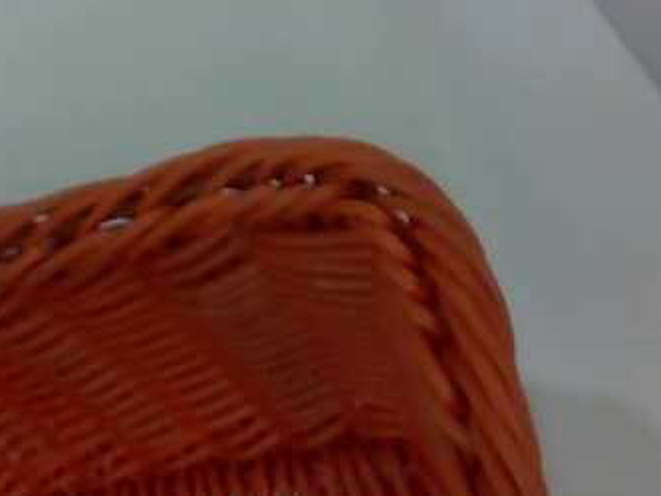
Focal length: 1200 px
Tell me the distance from the camera to the basket near x=135, y=467.
32.3 cm
Camera-to-point x=360, y=122 range?
38.6 cm
Is it the case that point x=471, y=60 lies farther from the camera than point x=243, y=373?
Yes
So how far away from us is point x=578, y=304 in this picture?
35.6 cm
Could you estimate how far point x=366, y=108 is from the camera?
38.8 cm
what depth is point x=564, y=471 at
33.4 cm
Could you work out the distance between the basket near x=135, y=467 and point x=243, y=373?
4.3 cm
Tell me how far it is between point x=578, y=304 and point x=471, y=60.
9.1 cm
